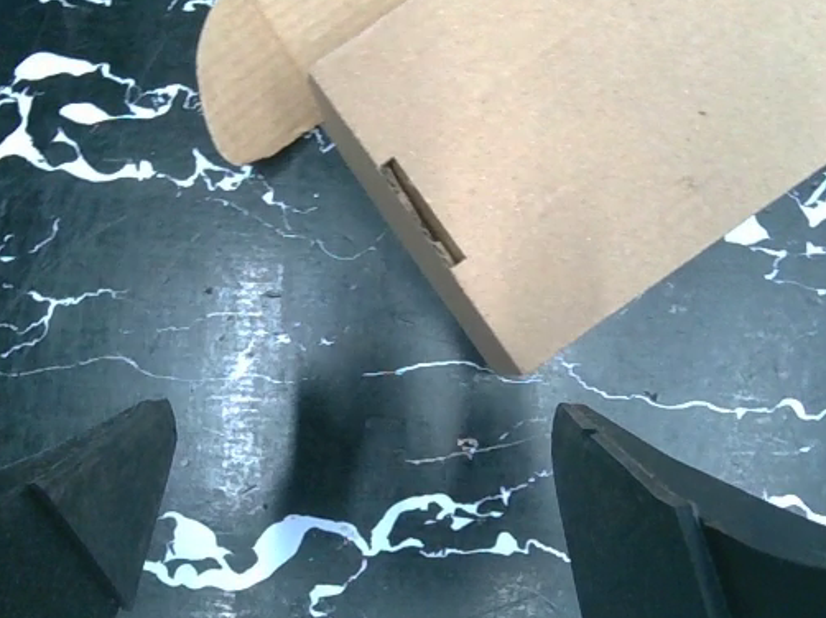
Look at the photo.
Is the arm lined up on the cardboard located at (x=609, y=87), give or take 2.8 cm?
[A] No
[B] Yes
[A]
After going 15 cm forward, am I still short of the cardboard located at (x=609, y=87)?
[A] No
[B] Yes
[A]
